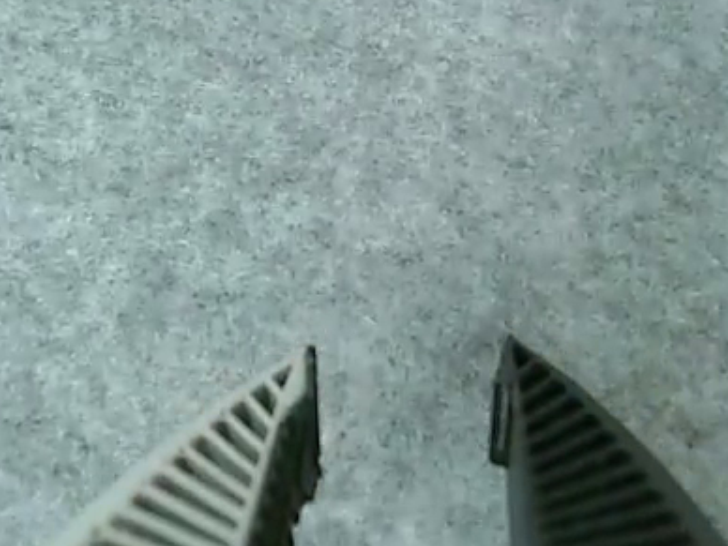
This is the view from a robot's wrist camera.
- Tell me the distance from the viewpoint to the spot at column 404, row 256. Answer in a sentence.
- The spot at column 404, row 256 has a depth from the camera of 19.4 cm.
- Not the pixel distance, the real one: how far is the spot at column 79, row 139 from the spot at column 314, row 139? Answer in a sentence.
- The direct distance between the spot at column 79, row 139 and the spot at column 314, row 139 works out to 5.2 cm.
- Depth of the spot at column 314, row 139 minus depth of the spot at column 212, row 492? Answer in a sentence.
- The offset in depth of the spot at column 314, row 139 relative to the spot at column 212, row 492 is 9.7 cm.
- Could you estimate how far the spot at column 665, row 349 is from the camera? Answer in a sentence.
- Seen from the camera, the spot at column 665, row 349 lies at a depth of 20.0 cm.
- If I drew a straight line from the spot at column 404, row 256 to the spot at column 665, row 349, how long would it be? Answer in a sentence.
- distance from the spot at column 404, row 256 to the spot at column 665, row 349 is roughly 6.6 cm
- i need the depth for the spot at column 702, row 212
Answer in a sentence.
- The camera is separated from the spot at column 702, row 212 by 20.2 cm.
- What is the depth value of the spot at column 297, row 340? Answer in a sentence.
- The z-distance from the camera to the spot at column 297, row 340 is 18.9 cm.
